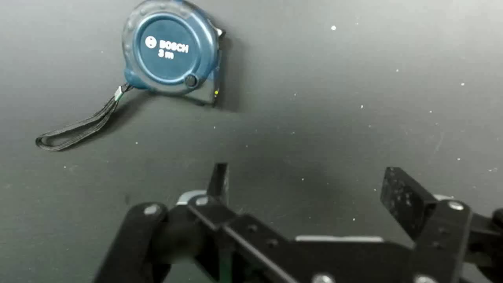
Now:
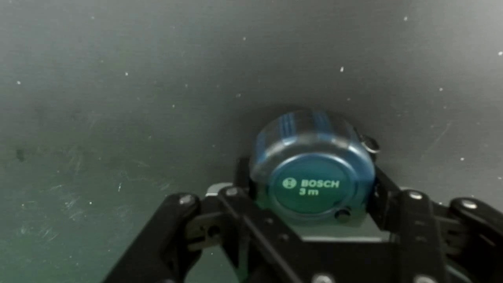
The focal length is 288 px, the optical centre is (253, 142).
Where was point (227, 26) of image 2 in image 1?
[284, 88]
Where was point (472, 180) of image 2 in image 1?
[472, 175]
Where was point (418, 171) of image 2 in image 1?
[431, 173]
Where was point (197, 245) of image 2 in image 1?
on the gripper
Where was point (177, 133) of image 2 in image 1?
[249, 166]
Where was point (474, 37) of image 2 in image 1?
[444, 76]
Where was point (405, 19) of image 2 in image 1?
[398, 70]
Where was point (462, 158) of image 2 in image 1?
[460, 159]
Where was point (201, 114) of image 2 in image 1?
[267, 149]
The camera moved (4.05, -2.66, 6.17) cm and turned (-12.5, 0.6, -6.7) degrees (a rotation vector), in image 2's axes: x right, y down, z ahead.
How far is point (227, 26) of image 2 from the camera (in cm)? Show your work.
Same point in image 1: (284, 88)
Lens distortion: small
Without the rotation = (284, 88) rotated by (12.5, -0.6, 6.7) degrees = (293, 24)
Parallax in x = 293 - 227 = 66 px
Pixels from centre = 293 - 253 = 40 px
Depth = (focal length * move right - pixels from centre * move ahead) / parallax = (288 * 4.05 - 40 * 6.17) / 66 = (1166.4 - 246.8) / 66 = 919.6 / 66 = 13.9 cm
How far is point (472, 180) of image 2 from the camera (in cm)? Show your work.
Same point in image 1: (472, 175)
Lens distortion: small
Without the rotation = (472, 175) rotated by (12.5, -0.6, 6.7) degrees = (463, 137)
Parallax in y = 137 - 180 = -43 px
Pixels from centre = 137 - 142 = -5 px
Depth = (focal length * move down - pixels from centre * move ahead) / parallax = (288 * (-2.66) - (-5) * 6.17) / (-43) = (-766.08 - (-30.85)) / (-43) = -735.23 / (-43) = 17.1 cm
